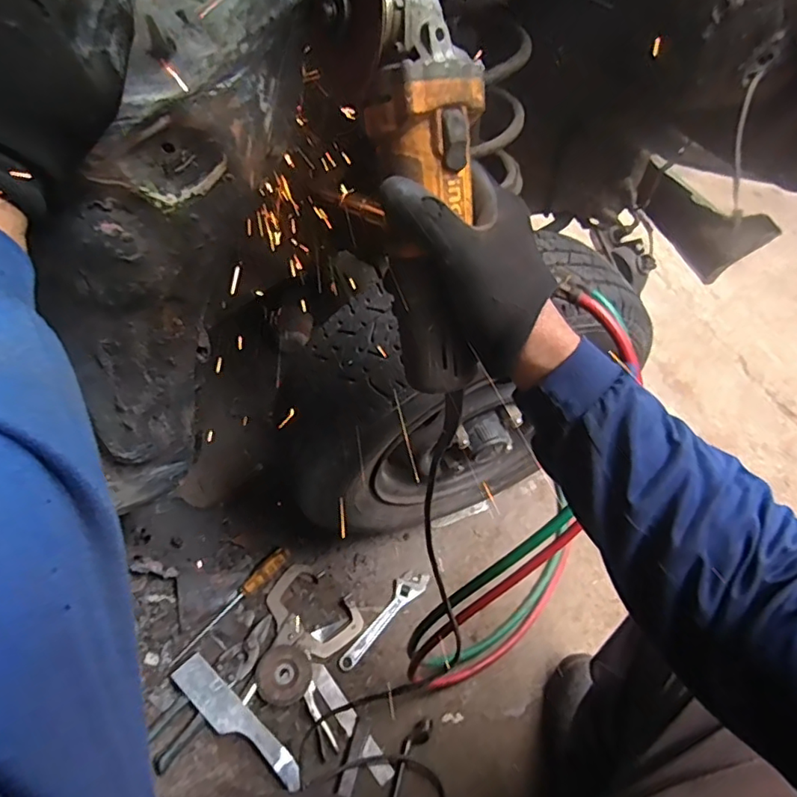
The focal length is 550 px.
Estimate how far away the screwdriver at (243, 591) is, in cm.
89.4
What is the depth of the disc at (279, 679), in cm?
82.8
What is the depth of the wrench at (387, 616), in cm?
90.7
